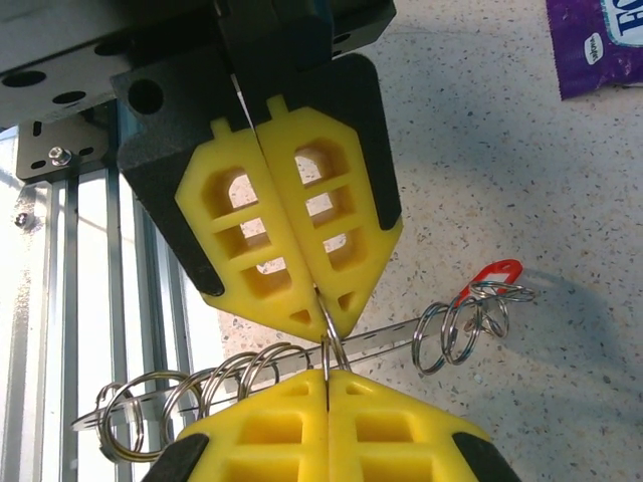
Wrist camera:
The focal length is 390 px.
**Question:** Is it the surface at (215, 423) or the surface at (387, 345) that's closer to the camera?
**Answer:** The surface at (215, 423)

**Question:** Is it the surface at (391, 345) or the surface at (340, 158) that's closer to the camera?
**Answer:** The surface at (340, 158)

**Question:** Is it the surface at (318, 60) or the surface at (571, 447) that's closer to the camera?
**Answer:** The surface at (318, 60)

**Question:** What distance is the surface at (14, 266) from the camera at? Round it.
**Answer:** 10 inches

**Question:** I want to know how far the surface at (571, 447) is from the surface at (318, 60). Round it.
**Answer:** 8 inches

**Question:** How far would I have to move to get from the surface at (340, 158) to the surface at (14, 266) in a straight line? Round it.
**Answer:** 11 inches

